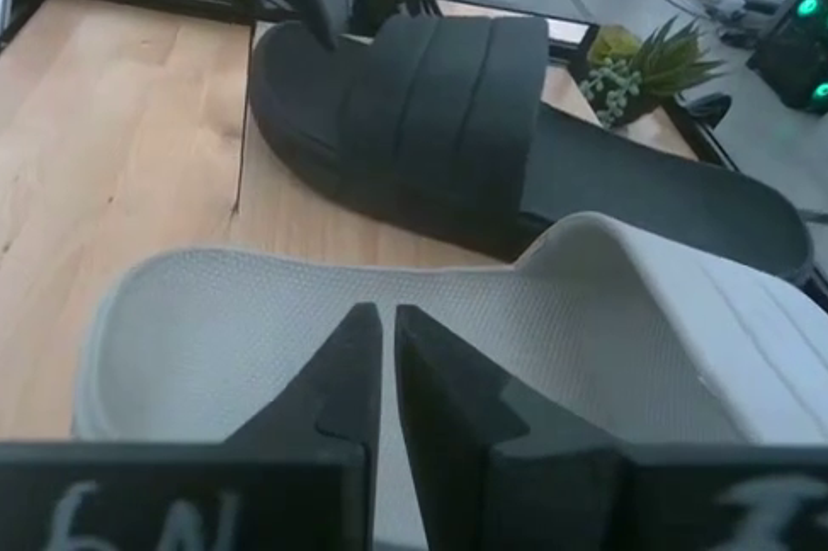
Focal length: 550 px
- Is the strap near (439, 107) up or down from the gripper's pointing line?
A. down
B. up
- B
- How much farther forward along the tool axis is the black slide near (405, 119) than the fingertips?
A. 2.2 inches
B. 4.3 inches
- B
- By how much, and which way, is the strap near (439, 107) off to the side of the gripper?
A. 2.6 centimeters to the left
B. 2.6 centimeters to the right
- B
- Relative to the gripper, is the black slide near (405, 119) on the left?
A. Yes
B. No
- B
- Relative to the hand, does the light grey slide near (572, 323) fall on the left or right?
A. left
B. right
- B
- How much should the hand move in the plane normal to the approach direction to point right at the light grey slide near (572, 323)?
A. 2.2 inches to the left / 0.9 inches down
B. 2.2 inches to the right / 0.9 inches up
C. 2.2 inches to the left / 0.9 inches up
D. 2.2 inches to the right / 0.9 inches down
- D
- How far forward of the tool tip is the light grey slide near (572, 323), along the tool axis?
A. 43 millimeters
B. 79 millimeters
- A
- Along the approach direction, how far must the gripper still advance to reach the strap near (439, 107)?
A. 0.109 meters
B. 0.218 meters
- A
